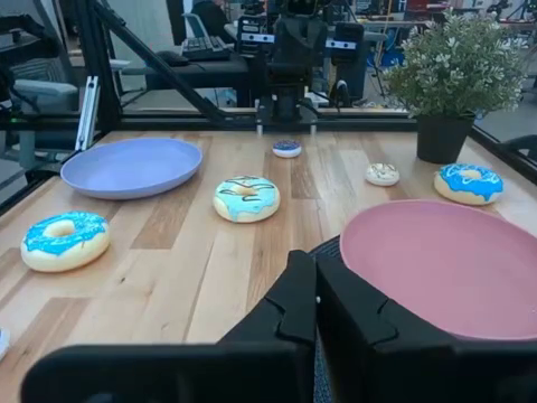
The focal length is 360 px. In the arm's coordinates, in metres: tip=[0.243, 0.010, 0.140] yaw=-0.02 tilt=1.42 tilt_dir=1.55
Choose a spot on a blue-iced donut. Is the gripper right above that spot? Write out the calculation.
Blue-iced donut: at (67, 240)
Where the gripper would land: below the picture
Error right in the picture: about -0.209 m
Error up in the picture: about 0.200 m
Picture right, in the arm's axes = (cos(yaw), sin(yaw)) = (cos(-0.02), sin(-0.02)) = (1.000, -0.020)
Picture up, in the arm's axes = (-sin(yaw), cos(yaw)) = (0.020, 1.000)
Move = error right * picture right + error up * picture up = -0.209 * (1.000, -0.020) + 0.200 * (0.020, 1.000) = (-0.205, 0.204) m
New position = tip + move = (0.243, 0.010) + (-0.205, 0.204) = (0.038, 0.214) m
Distance to move = sqrt((-0.205)^2 + 0.204^2) = 0.289 m
Lined up (within 0.02 m)? 0.289 >= 0.02, so no
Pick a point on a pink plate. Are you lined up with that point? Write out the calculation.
Pink plate: at (470, 272)
Where the gripper would land: below the picture
Error right in the picture: about 0.173 m
Error up in the picture: about 0.175 m
Picture right, in the arm's axes = (cos(yaw), sin(yaw)) = (cos(-0.02), sin(-0.02)) = (1.000, -0.020)
Picture up, in the arm's axes = (-sin(yaw), cos(yaw)) = (0.020, 1.000)
Move = error right * picture right + error up * picture up = 0.173 * (1.000, -0.020) + 0.175 * (0.020, 1.000) = (0.176, 0.172) m
New position = tip + move = (0.243, 0.010) + (0.176, 0.172) = (0.419, 0.182) m
Distance to move = sqrt(0.176^2 + 0.172^2) = 0.246 m
Lined up (within 0.02 m)? 0.246 >= 0.02, so no
